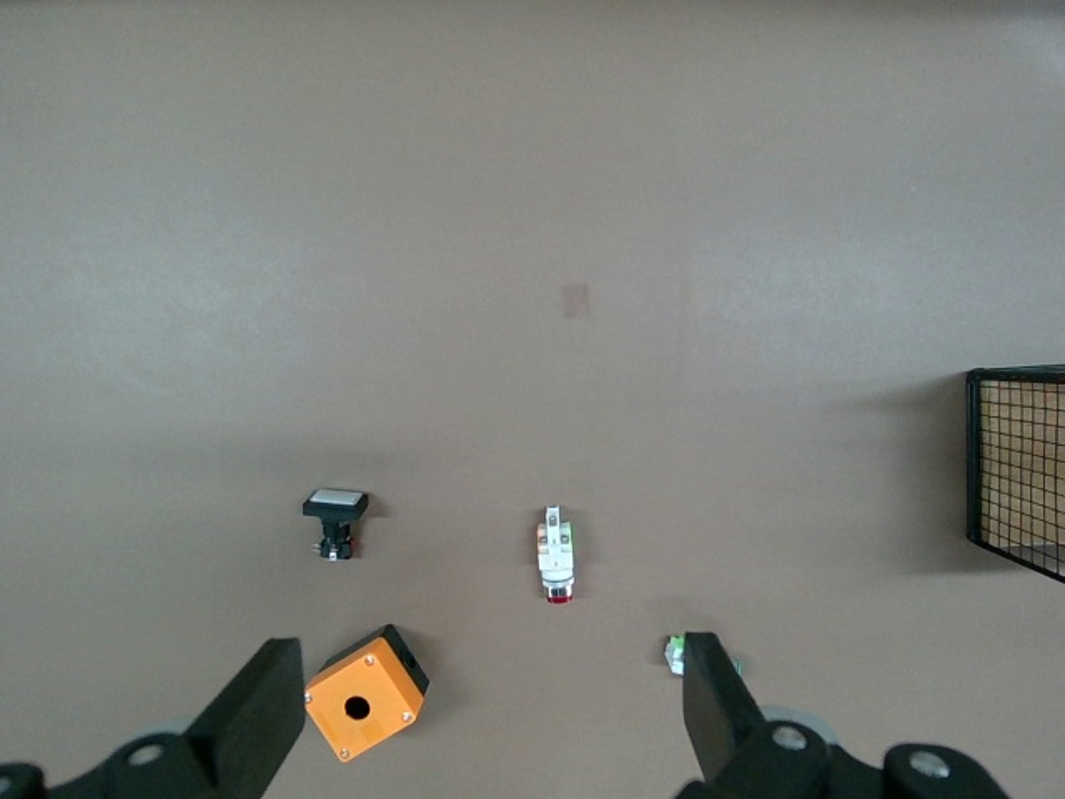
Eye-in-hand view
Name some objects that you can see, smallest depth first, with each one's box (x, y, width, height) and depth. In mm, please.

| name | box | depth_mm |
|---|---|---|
| black wire mesh basket | [967, 365, 98, 216] | 543 |
| orange black box | [305, 624, 124, 138] | 544 |

